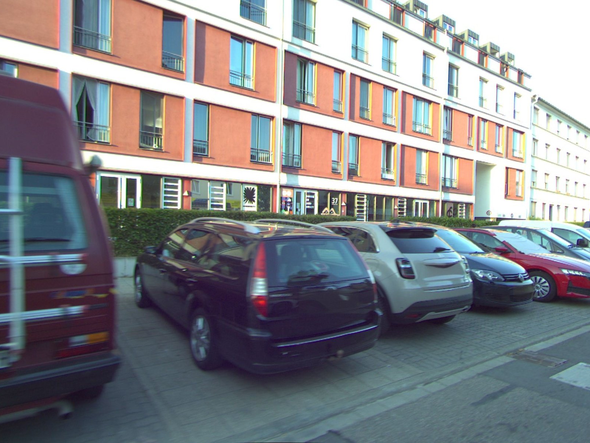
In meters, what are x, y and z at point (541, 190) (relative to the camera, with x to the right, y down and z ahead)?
(26.23, -3.14, 39.63)

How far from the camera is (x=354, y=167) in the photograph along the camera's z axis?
75.5ft

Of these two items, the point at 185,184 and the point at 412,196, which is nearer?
the point at 185,184

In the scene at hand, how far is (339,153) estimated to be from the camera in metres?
22.2

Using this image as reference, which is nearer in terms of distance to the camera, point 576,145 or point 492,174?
point 492,174

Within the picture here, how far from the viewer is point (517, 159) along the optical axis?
117ft

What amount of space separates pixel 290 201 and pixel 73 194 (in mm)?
17575

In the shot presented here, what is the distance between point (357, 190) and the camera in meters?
23.0

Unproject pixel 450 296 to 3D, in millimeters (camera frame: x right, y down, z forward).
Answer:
(2148, 1002, 5109)

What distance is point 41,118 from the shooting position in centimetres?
259

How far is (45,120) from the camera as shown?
2595 millimetres

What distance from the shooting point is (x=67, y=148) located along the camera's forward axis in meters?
2.59

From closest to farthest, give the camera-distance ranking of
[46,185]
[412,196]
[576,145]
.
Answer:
[46,185], [412,196], [576,145]

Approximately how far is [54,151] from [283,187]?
17.3 metres

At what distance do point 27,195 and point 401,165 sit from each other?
988 inches

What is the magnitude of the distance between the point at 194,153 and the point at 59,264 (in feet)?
50.6

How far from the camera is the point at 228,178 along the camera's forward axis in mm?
17697

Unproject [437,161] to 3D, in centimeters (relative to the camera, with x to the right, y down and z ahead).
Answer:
(1069, -433, 2784)

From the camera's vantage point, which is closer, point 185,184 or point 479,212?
point 185,184

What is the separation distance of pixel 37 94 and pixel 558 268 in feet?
30.5

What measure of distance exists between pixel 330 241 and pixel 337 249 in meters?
0.15

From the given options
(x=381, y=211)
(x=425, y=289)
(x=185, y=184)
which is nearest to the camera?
(x=425, y=289)

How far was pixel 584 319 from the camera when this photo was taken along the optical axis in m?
6.58
